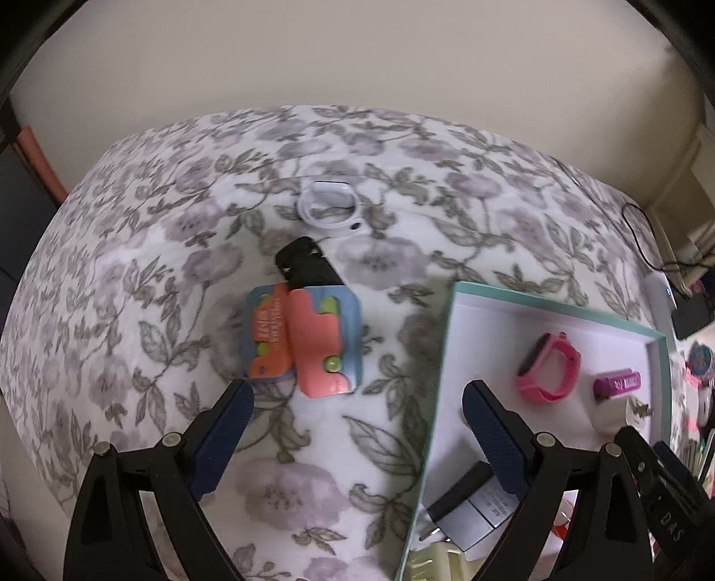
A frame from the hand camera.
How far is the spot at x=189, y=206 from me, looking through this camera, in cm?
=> That's 26.9 cm.
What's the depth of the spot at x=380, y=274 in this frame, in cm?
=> 22.2 cm or so.
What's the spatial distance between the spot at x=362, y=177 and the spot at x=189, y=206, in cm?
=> About 20.8 cm, straight-line.
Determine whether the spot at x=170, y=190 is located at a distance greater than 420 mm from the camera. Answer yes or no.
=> No
